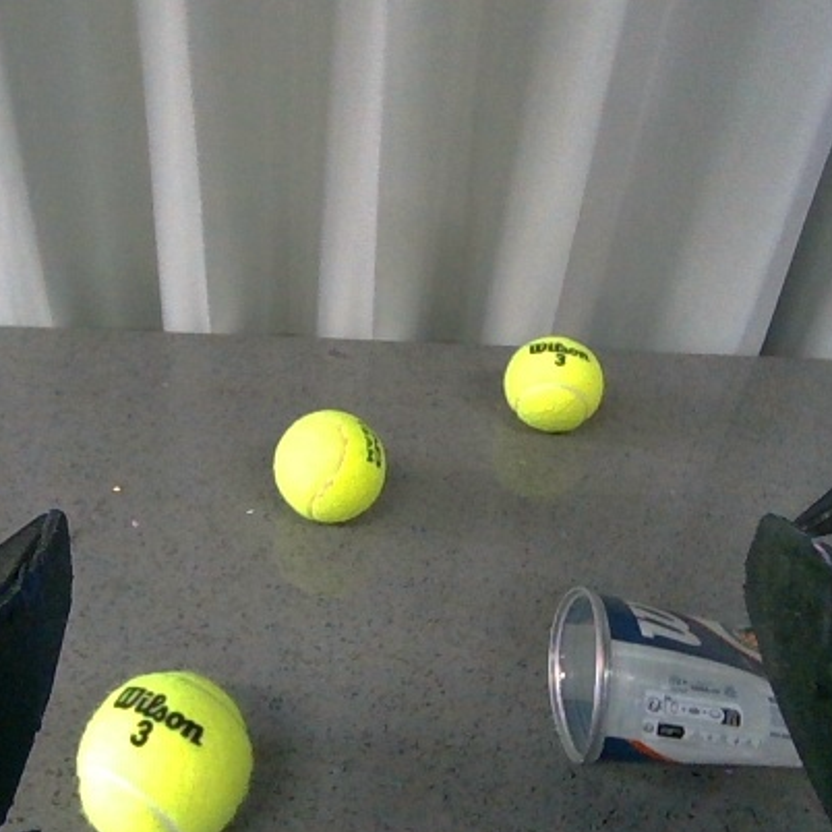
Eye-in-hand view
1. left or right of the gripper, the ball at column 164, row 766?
left
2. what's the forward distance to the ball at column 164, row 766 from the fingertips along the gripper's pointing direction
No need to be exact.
114 millimeters
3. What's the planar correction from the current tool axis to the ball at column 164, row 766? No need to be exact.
left by 69 millimeters, down by 209 millimeters
